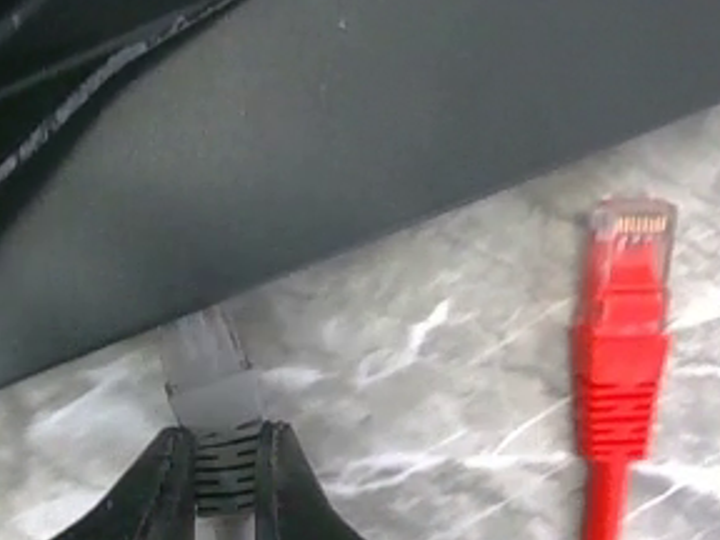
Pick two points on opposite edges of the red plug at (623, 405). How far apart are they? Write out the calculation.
Real span ≈ 1.3 cm
Edges: (576, 403), (656, 408)
Span in pixels = sqrt((656 - 576)^2 + (408 - 403)^2) = 80 px
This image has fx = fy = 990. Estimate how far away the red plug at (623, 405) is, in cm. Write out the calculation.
Depth = focal length * real span / span in pixels = 990 * 1.3 / 80 = 16.1 cm
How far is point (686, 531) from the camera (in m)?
0.176
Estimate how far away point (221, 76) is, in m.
0.127
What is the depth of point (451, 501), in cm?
16.8
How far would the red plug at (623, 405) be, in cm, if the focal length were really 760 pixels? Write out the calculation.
Depth = focal length * real span / span in pixels = 760 * 1.3 / 80 = 12.3 cm
